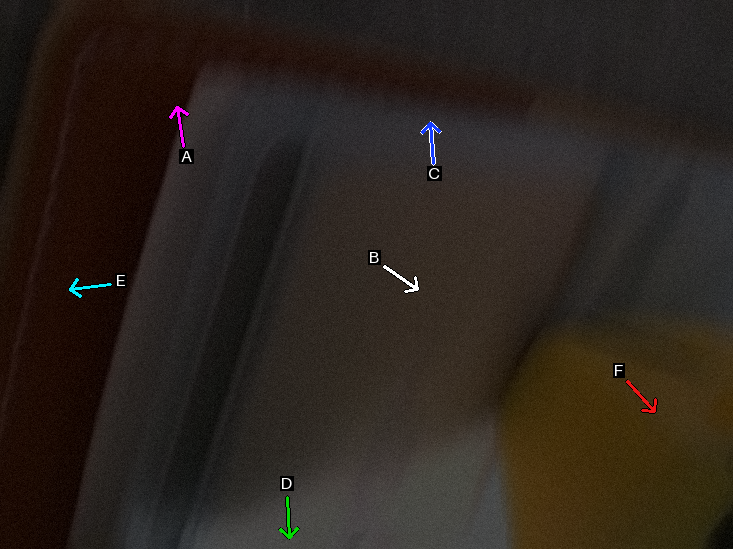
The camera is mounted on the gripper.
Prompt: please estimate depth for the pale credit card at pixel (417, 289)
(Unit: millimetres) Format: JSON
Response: {"estimate_mm": 117}

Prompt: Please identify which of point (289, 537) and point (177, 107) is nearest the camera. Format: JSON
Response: {"estimate": "point (177, 107)"}

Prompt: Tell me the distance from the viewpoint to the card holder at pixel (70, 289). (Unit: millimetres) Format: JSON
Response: {"estimate_mm": 92}

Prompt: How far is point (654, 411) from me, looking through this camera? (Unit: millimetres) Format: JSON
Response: {"estimate_mm": 109}

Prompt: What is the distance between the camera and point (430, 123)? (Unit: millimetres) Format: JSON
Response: {"estimate_mm": 108}

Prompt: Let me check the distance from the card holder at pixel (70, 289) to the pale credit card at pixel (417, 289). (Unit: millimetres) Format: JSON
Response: {"estimate_mm": 40}

